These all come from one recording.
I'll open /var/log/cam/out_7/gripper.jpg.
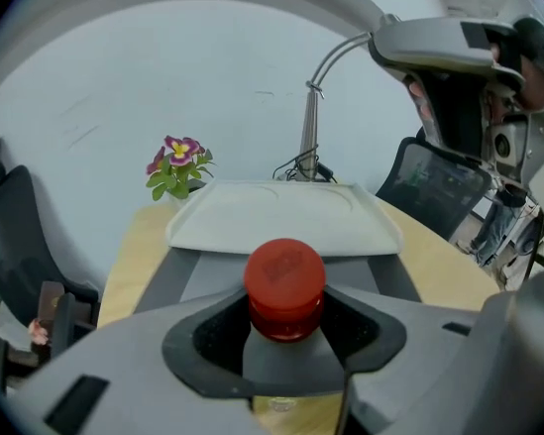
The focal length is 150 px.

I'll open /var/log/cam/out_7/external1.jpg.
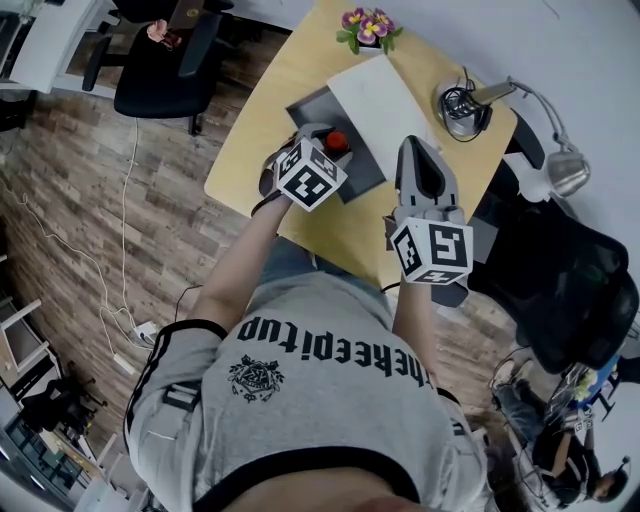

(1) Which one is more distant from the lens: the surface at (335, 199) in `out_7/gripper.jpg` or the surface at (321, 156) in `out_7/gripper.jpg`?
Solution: The farther one is the surface at (321, 156) in `out_7/gripper.jpg`.
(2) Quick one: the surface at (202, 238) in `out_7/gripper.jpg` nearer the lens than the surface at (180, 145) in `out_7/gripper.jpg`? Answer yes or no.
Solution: yes
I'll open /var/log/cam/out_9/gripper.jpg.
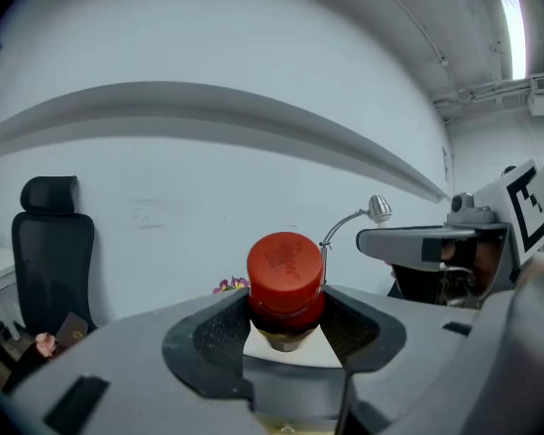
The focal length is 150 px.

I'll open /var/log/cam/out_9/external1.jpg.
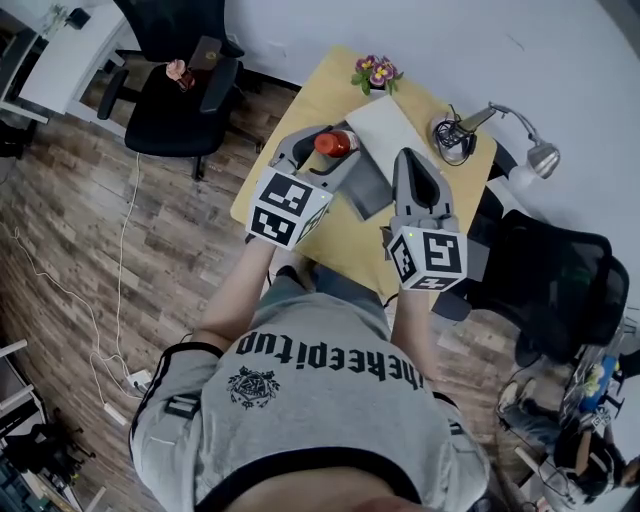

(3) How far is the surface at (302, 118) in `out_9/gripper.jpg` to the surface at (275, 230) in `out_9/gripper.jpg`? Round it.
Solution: It's about 55 cm.
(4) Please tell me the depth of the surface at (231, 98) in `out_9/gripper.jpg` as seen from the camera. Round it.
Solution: Roughly 50 cm from the viewpoint.
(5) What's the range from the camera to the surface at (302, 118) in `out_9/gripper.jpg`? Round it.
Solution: Its depth is about 61 cm.
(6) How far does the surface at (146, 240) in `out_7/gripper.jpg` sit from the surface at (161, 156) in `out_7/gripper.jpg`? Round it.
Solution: It comes to 15 cm.
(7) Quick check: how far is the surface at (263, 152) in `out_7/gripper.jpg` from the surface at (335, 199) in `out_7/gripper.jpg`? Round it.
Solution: They're about 45 cm apart.
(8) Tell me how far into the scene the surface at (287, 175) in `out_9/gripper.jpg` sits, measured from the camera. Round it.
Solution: It's about 72 cm away.
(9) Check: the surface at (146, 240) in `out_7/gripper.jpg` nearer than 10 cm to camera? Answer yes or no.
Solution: no
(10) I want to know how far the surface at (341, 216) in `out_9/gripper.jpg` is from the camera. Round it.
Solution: It's 85 cm away.
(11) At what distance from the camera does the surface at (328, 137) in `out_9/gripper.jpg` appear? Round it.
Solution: Roughly 76 cm from the viewpoint.
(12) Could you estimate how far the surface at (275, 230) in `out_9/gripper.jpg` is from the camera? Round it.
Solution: Its depth is about 72 cm.
